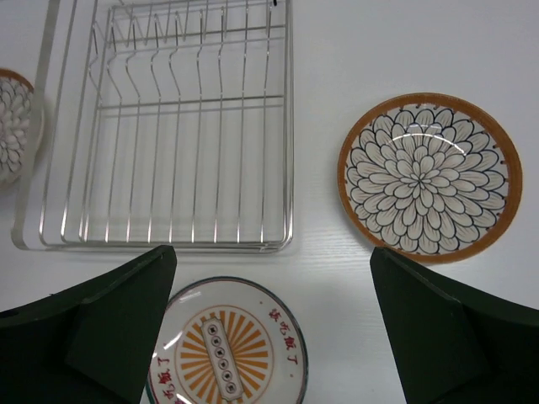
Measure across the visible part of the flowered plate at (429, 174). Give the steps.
True span ≈ 20.1 cm
Opposite edges: (344, 142), (515, 211)
Apparent span = √((515 - 344)² + (211 - 142)²) = 184 px
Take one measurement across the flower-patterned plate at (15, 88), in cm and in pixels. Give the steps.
True span ≈ 16.1 cm
Opposite edges: (16, 73), (16, 178)
Apparent span = 178 - 73 = 105 px
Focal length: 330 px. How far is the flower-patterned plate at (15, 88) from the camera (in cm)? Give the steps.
Depth = focal length · true span / apparent span = 330 · 16.1 / 105 = 50.6 cm
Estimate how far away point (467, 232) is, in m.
0.375
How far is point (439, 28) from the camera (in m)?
0.448
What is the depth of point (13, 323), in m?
0.065
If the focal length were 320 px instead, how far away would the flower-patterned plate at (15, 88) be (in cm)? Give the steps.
Depth = focal length · true span / apparent span = 320 · 16.1 / 105 = 49.1 cm
